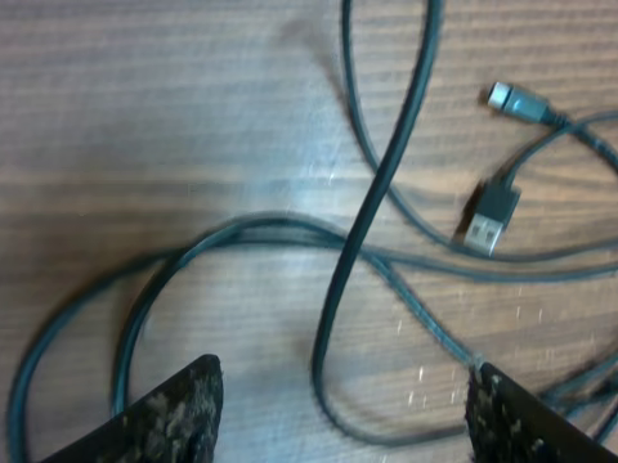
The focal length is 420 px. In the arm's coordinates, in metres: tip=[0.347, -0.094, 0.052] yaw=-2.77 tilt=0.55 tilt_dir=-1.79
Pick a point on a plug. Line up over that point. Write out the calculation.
Plug: at (497, 201)
Going straight down, the gripper lands at: (294, 323)
Gap right in the image ≈ 0.083 m
Gap up in the image ≈ 0.047 m
Image right, in the arm's axes = (cos(yaw), sin(yaw)) = (cos(-2.77), sin(-2.77)) = (-0.932, -0.363)
Image up, in the arm's axes = (-sin(yaw), cos(yaw)) = (0.363, -0.932)
Move = gap right × image right + gap up × image up = 0.083 × (-0.932, -0.363) + 0.047 × (0.363, -0.932) = (-0.060, -0.074) m
New position = tip + move = (0.347, -0.094) + (-0.060, -0.074) = (0.287, -0.168) m
Length of the move = √((-0.060)² + (-0.074)²) = 0.095 m
Lined up before the move (within 0.02 m)? 0.095 ≥ 0.02, so no
